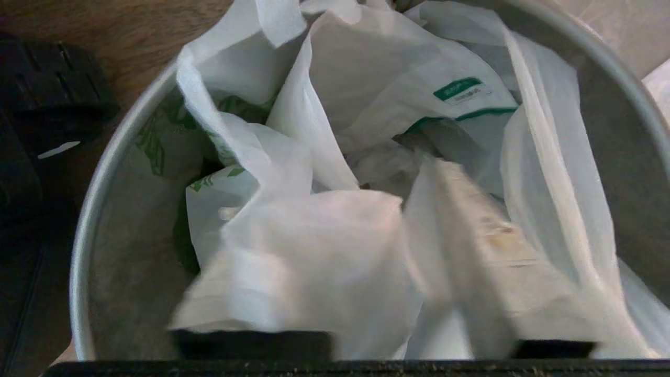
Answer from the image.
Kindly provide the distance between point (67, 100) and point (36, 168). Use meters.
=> approximately 0.093 meters
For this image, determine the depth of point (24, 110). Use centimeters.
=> approximately 23.2 centimeters
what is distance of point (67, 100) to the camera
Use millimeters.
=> approximately 264 millimeters
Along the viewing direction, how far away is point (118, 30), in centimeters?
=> approximately 35.6 centimeters
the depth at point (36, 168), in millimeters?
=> approximately 199 millimeters
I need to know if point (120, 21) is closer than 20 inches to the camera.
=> yep
